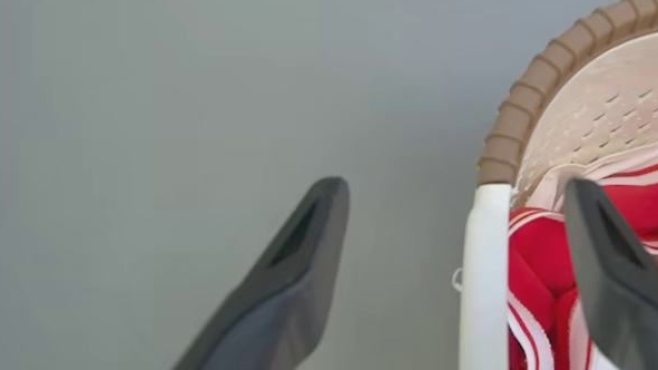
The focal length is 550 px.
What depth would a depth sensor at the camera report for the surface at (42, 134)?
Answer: It's roughly 12.1 inches from the lens.
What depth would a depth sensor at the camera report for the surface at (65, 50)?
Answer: It's roughly 12.0 inches from the lens.
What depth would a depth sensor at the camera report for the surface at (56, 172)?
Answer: It's roughly 12.1 inches from the lens.
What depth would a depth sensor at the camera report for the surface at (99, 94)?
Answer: It's roughly 11.9 inches from the lens.
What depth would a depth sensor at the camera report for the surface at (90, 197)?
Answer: It's roughly 11.9 inches from the lens.
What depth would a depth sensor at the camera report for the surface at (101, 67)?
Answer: It's roughly 11.9 inches from the lens.
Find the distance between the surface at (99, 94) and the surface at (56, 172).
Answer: Somewhere around 1.8 inches.
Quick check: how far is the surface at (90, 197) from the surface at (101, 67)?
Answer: Approximately 2.6 inches.
